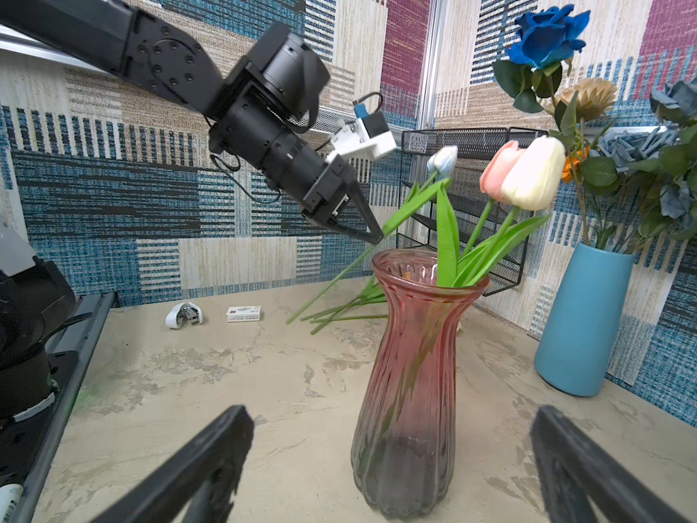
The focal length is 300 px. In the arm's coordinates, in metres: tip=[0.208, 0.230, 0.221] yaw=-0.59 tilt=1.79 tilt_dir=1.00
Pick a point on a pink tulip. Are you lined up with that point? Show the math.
Pink tulip: pixel (508, 155)
Going straight down, the gripper lands: below the picture
Error right in the picture ≈ 0.084 m
Error up in the picture ≈ 0.162 m
Picture right, in the arm's axes = (cos(yaw), sin(yaw)) = (cos(-0.59), sin(-0.59)) = (0.831, -0.556)
Picture up, in the arm's axes = (-sin(yaw), cos(yaw)) = (0.556, 0.831)
Move = error right * picture right + error up * picture up = 0.084 * (0.831, -0.556) + 0.162 * (0.556, 0.831) = (0.160, 0.088) m
Goal = tip + move = (0.208, 0.230) + (0.160, 0.088) = (0.368, 0.318) m
Distance to move = sqrt(0.160^2 + 0.088^2) = 0.183 m
Lined up (within 0.02 m)? 0.183 >= 0.02, so no
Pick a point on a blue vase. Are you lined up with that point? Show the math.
Blue vase: pixel (583, 320)
Going straight down, the gripper lands: below the picture
Error right in the picture ≈ 0.300 m
Error up in the picture ≈ 0.314 m
Picture right, in the arm's axes = (cos(yaw), sin(yaw)) = (cos(-0.59), sin(-0.59)) = (0.831, -0.556)
Picture up, in the arm's axes = (-sin(yaw), cos(yaw)) = (0.556, 0.831)
Move = error right * picture right + error up * picture up = 0.300 * (0.831, -0.556) + 0.314 * (0.556, 0.831) = (0.424, 0.094) m
Goal = tip + move = (0.208, 0.230) + (0.424, 0.094) = (0.632, 0.324) m
Distance to move = sqrt(0.424^2 + 0.094^2) = 0.434 m
Lined up (within 0.02 m)? 0.434 >= 0.02, so no
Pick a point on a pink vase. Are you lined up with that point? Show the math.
Pink vase: pixel (403, 440)
Going straight down, the gripper lands: below the picture
Error right in the picture ≈ 0.029 m
Error up in the picture ≈ 0.130 m
Picture right, in the arm's axes = (cos(yaw), sin(yaw)) = (cos(-0.59), sin(-0.59)) = (0.831, -0.556)
Picture up, in the arm's axes = (-sin(yaw), cos(yaw)) = (0.556, 0.831)
Move = error right * picture right + error up * picture up = 0.029 * (0.831, -0.556) + 0.130 * (0.556, 0.831) = (0.096, 0.092) m
Goal = tip + move = (0.208, 0.230) + (0.096, 0.092) = (0.304, 0.322) m
Distance to move = sqrt(0.096^2 + 0.092^2) = 0.133 m
Lined up (within 0.02 m)? 0.133 >= 0.02, so no
